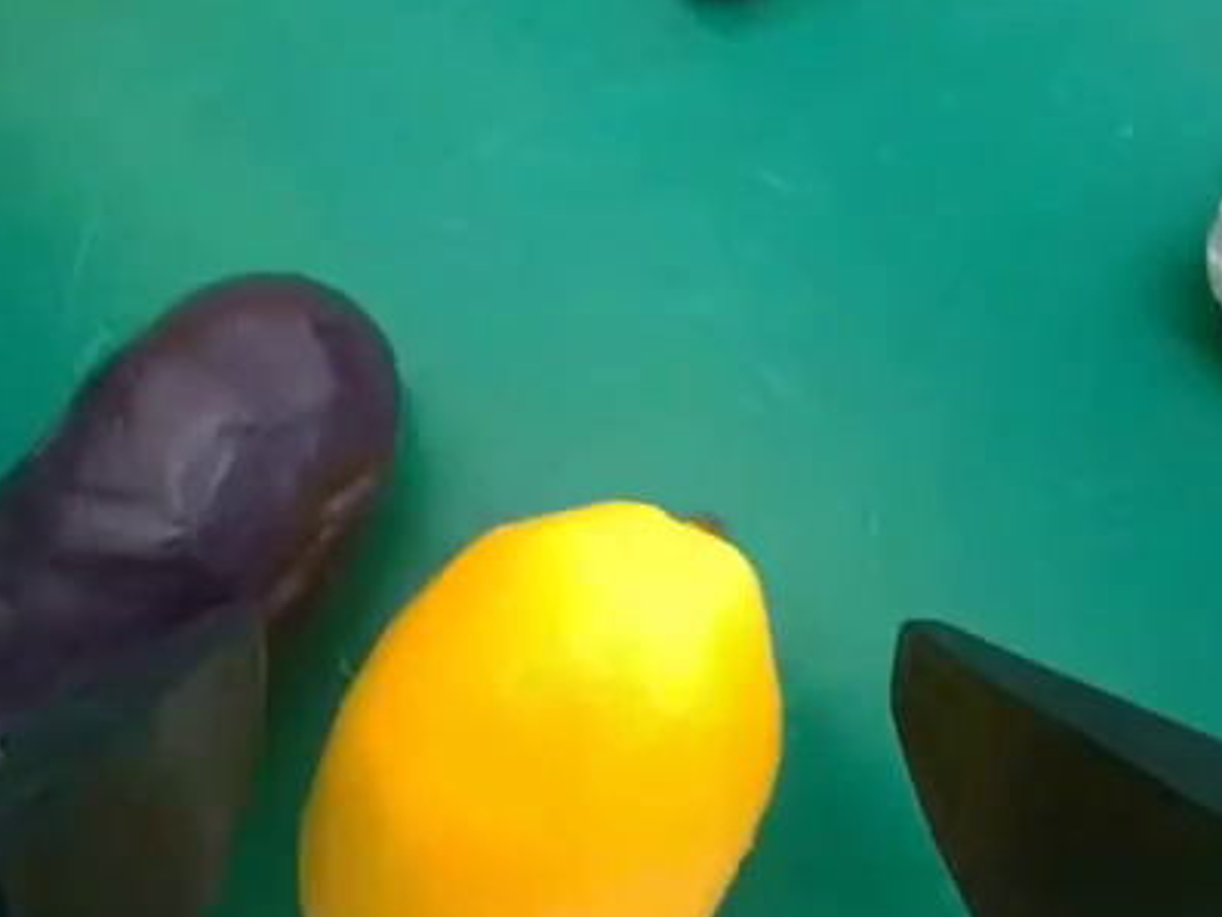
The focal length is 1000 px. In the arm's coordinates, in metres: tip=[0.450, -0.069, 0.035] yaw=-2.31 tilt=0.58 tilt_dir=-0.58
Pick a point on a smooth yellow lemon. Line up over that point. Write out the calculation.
Smooth yellow lemon: pixel (540, 752)
Spot straight below the gripper: (596, 646)
Offset right in the image: about -0.005 m
Offset up in the image: about -0.010 m
Image right, in the arm's axes = (cos(yaw), sin(yaw)) = (cos(-2.31), sin(-2.31)) = (-0.674, -0.739)
Image up, in the arm's axes = (-sin(yaw), cos(yaw)) = (0.739, -0.674)
Move = offset right * image right + offset up * image up = -0.005 * (-0.674, -0.739) + (-0.010) * (0.739, -0.674) = (-0.004, 0.010) m
New position = tip + move = (0.450, -0.069) + (-0.004, 0.010) = (0.446, -0.059) m
Distance to move = sqrt((-0.004)^2 + 0.010^2) = 0.011 m
Lined up before moving (within 0.02 m)? 0.011 < 0.02, so yes
